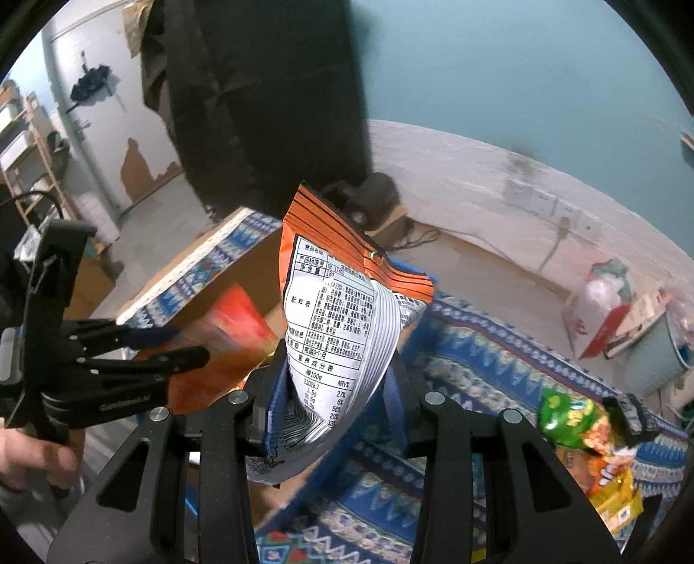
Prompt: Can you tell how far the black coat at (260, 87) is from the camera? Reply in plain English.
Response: Close to 50.7 cm.

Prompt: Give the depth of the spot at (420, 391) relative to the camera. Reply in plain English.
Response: Looks like 8.2 cm.

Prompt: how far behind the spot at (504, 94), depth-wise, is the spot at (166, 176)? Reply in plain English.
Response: Around 149.0 cm deeper.

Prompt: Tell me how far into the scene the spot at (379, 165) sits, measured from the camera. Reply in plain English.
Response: The spot at (379, 165) sits about 94.0 cm away.

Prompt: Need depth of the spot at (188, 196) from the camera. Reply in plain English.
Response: Around 163.4 cm.

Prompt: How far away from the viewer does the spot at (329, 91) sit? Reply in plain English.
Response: Around 64.8 cm.

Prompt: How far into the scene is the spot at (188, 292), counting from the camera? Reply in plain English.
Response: 46.0 cm.

